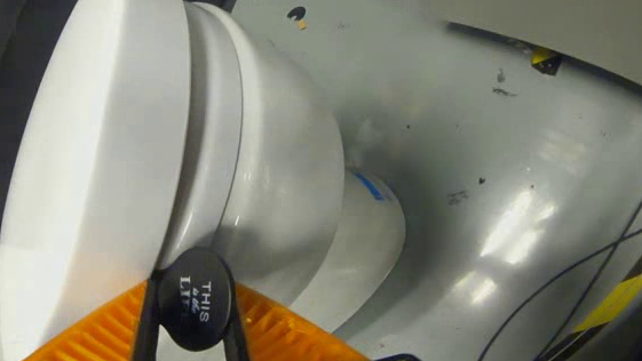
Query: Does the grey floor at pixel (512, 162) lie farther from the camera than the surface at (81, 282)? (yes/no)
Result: Yes
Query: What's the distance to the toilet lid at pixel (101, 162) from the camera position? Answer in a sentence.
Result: It's roughly 0.107 meters from the lens.
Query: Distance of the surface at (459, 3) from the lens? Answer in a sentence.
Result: That's 0.319 meters.
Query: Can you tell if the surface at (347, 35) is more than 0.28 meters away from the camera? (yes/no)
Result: Yes
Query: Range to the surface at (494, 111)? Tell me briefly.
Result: Roughly 0.404 meters from the viewpoint.
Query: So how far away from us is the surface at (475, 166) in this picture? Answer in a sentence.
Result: The surface at (475, 166) sits about 0.413 meters away.
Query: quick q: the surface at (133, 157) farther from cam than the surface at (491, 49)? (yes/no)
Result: No
